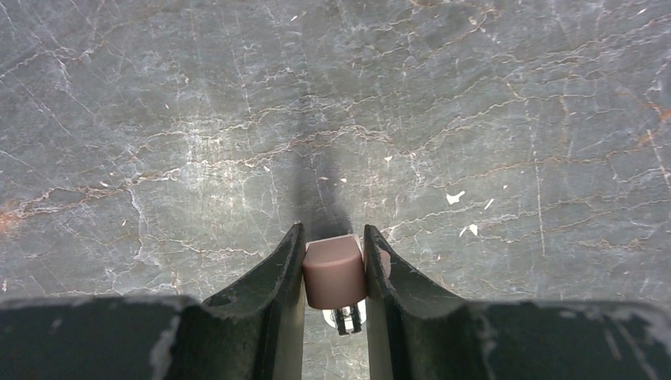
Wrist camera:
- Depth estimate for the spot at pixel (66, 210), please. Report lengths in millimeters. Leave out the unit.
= 169
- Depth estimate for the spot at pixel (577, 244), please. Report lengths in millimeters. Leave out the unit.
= 217
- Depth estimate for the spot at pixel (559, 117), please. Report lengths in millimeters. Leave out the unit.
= 188
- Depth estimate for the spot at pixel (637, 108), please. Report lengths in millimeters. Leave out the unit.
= 193
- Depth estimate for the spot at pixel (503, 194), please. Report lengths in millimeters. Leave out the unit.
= 198
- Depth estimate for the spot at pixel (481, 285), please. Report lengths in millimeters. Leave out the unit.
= 217
